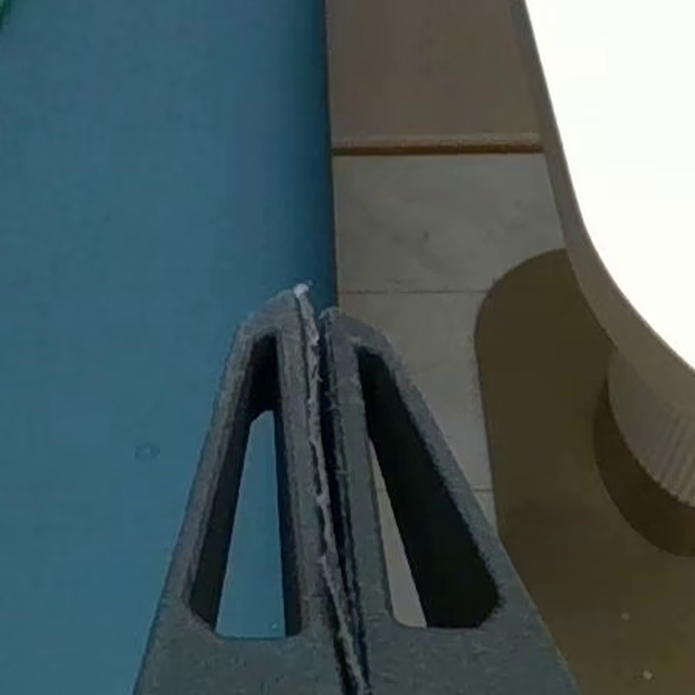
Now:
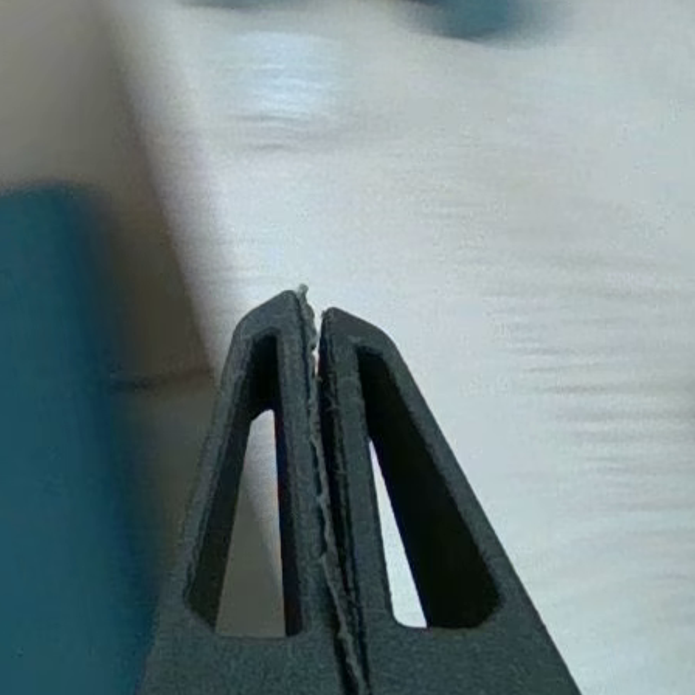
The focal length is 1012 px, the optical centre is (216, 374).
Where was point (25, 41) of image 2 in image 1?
out of view
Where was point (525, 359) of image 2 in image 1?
out of view
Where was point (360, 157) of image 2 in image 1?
out of view
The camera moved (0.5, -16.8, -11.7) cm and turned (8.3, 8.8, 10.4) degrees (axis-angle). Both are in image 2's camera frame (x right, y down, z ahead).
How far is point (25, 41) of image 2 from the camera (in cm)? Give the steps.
In image 1: out of view, so can't triangulate
Depth by eye ≈ 137.2 cm
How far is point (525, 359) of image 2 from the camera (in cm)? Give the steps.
In image 1: out of view, so can't triangulate
Depth by eye ≈ 67.1 cm
